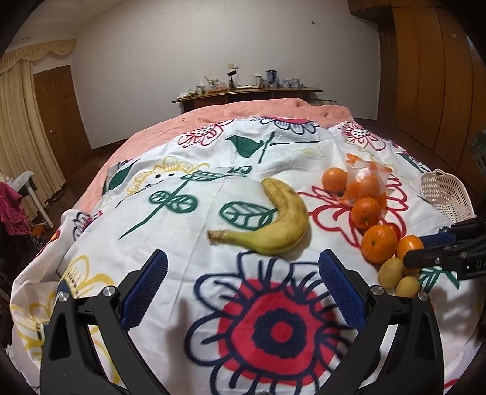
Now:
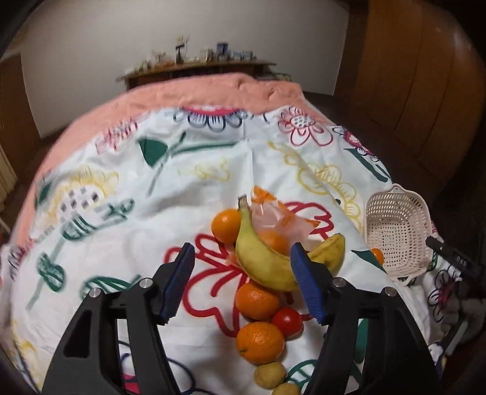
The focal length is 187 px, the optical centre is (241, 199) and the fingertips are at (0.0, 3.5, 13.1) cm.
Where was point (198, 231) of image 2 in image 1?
[311, 183]
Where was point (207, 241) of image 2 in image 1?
[319, 190]
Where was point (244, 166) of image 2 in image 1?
[332, 150]
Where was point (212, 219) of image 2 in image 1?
[321, 174]
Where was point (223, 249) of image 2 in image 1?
[332, 196]
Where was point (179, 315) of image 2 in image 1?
[315, 229]
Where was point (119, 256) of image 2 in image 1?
[256, 191]
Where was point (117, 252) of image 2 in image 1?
[253, 189]
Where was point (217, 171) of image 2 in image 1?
[315, 151]
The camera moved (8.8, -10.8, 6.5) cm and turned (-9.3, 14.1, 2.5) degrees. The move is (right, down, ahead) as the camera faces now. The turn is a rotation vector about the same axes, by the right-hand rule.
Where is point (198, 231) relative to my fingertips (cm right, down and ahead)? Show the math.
In image 1: (311, 183)
Lens distortion: small
Without the rotation = (311, 183) rotated by (9.3, -14.1, -2.5) degrees = (262, 151)
Disparity in y = 151 - 231 = -80 px
Pixels from centre = 151 - 199 = -48 px
Depth = (focal length * move down - pixels from centre * move ahead) / disparity = (187 * (-10.8) - (-48) * 6.5) / (-80) = (-2019.6 - (-312)) / (-80) = -1707.6 / (-80) = 21.3 cm
Right of the camera ~ -5.0 cm
Down from the camera ~ 3.8 cm
Offset = (right, down, depth) - fingertips = (-5.0, 3.8, 21.3) - (0.0, 3.5, 13.1) = (-5.0, 0.3, 8.2) cm
Would closing now pinch that exact spot? no
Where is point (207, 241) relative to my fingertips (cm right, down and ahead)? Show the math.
In image 1: (319, 190)
Lens distortion: small
Without the rotation = (319, 190) rotated by (9.3, -14.1, -2.5) degrees = (269, 158)
Disparity in y = 158 - 241 = -83 px
Pixels from centre = 158 - 199 = -41 px
Depth = (focal length * move down - pixels from centre * move ahead) / disparity = (187 * (-10.8) - (-41) * 6.5) / (-83) = (-2019.6 - (-266.5)) / (-83) = -1753.1 / (-83) = 21.1 cm
Right of the camera ~ -3.9 cm
Down from the camera ~ 5.0 cm
Offset = (right, down, depth) - fingertips = (-3.9, 5.0, 21.1) - (0.0, 3.5, 13.1) = (-3.9, 1.5, 8.0) cm
Would closing now pinch that exact spot? no
